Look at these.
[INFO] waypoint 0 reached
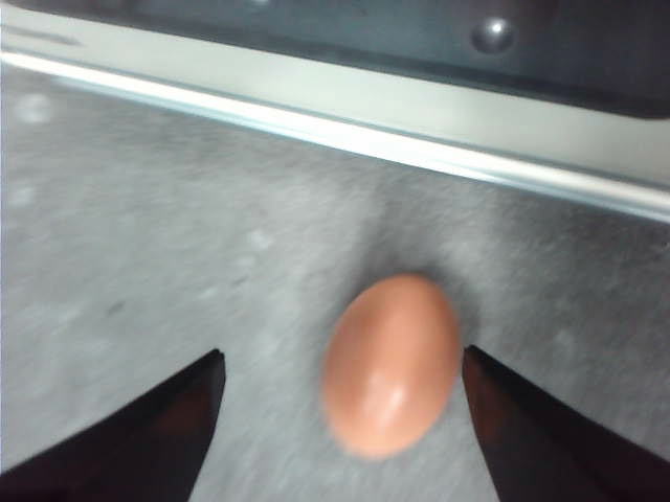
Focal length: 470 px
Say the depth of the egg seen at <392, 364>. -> 14.6 cm.
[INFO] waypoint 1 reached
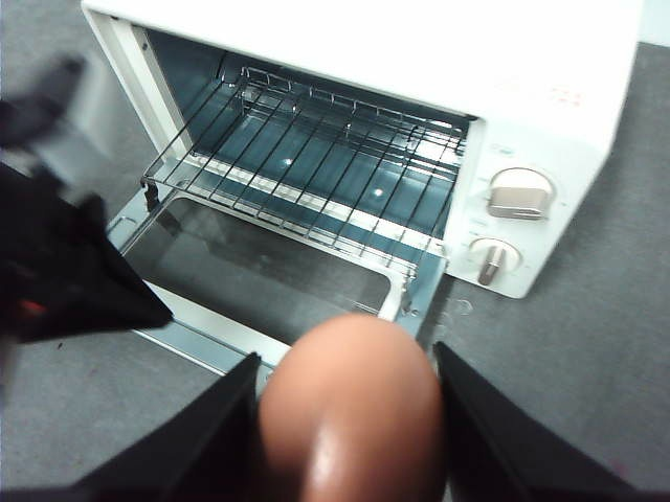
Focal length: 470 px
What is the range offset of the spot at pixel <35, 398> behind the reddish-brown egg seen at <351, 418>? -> 30.2 cm.
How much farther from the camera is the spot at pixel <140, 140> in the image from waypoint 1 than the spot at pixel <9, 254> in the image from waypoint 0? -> 31.7 cm.
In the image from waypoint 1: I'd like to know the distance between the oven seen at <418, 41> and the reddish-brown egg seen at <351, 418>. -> 26.5 cm.
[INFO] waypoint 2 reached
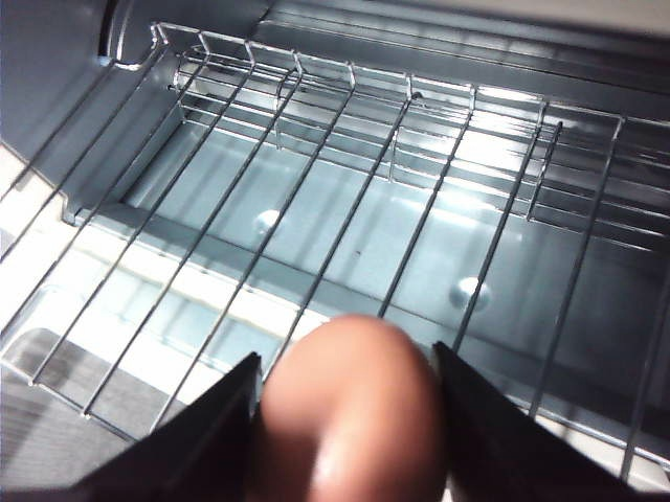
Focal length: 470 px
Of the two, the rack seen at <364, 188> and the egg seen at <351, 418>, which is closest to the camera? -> The egg.
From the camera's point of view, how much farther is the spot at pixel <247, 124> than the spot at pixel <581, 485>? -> 19.1 cm.
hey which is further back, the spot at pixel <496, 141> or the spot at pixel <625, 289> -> The spot at pixel <496, 141>.
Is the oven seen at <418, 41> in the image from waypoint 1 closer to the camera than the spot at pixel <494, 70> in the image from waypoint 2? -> No.
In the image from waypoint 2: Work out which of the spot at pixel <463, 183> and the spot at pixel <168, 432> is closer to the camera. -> The spot at pixel <168, 432>.
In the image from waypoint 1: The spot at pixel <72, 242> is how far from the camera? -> 22.2 cm.
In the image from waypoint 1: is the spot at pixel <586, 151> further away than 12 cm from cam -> Yes.
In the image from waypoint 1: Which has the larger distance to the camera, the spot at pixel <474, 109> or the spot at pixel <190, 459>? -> The spot at pixel <474, 109>.
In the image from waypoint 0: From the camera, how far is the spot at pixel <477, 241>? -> 18.7 cm.
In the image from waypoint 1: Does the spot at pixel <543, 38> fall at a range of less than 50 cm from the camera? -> Yes.
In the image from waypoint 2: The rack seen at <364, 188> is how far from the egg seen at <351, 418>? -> 14.9 cm.
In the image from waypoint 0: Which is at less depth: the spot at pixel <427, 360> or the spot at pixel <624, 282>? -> The spot at pixel <427, 360>.
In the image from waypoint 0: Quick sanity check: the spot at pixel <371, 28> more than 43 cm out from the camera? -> No.
